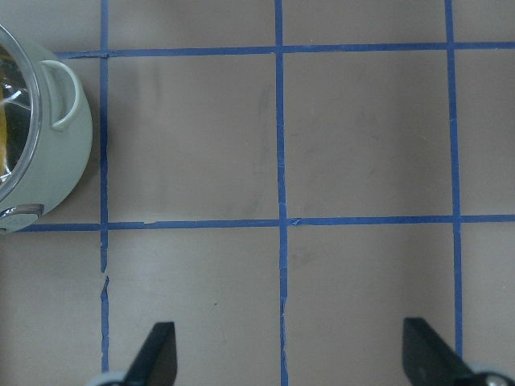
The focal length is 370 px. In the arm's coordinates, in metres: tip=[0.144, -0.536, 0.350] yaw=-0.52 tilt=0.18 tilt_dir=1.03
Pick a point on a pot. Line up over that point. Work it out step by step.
Pot: pixel (45, 114)
Going straight down, the gripper lands at: (270, 257)
Offset right in the picture ≈ -0.232 m
Offset up in the picture ≈ 0.162 m
Picture right, in the arm's axes = (cos(yaw), sin(yaw)) = (cos(-0.52), sin(-0.52)) = (0.868, -0.497)
Picture up, in the arm's axes = (-sin(yaw), cos(yaw)) = (0.497, 0.868)
Move = offset right × picture right + offset up × picture up = -0.232 × (0.868, -0.497) + 0.162 × (0.497, 0.868) = (-0.121, 0.256) m
New position = tip + move = (0.144, -0.536) + (-0.121, 0.256) = (0.023, -0.280) m
Length of the move = √((-0.121)² + 0.256²) = 0.283 m
Already lined up (within 0.02 m)? 0.283 ≥ 0.02, so no
